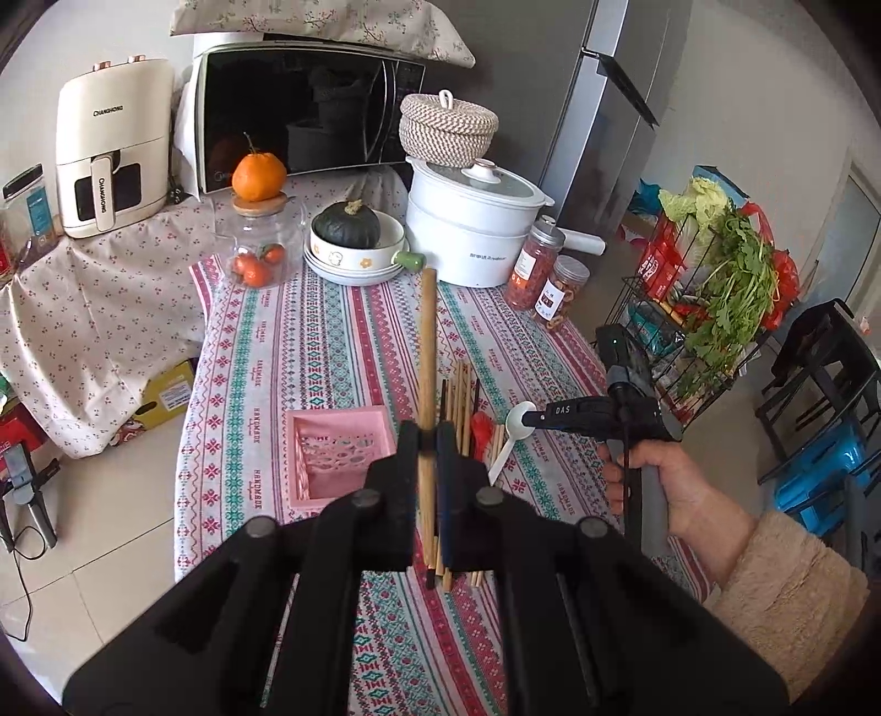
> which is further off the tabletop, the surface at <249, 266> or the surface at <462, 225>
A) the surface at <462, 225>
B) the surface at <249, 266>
A
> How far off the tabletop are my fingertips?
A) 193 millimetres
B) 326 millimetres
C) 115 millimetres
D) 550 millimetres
A
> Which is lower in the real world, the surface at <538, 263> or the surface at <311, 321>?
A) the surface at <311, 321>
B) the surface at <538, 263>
A
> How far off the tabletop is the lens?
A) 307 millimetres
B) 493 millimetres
A
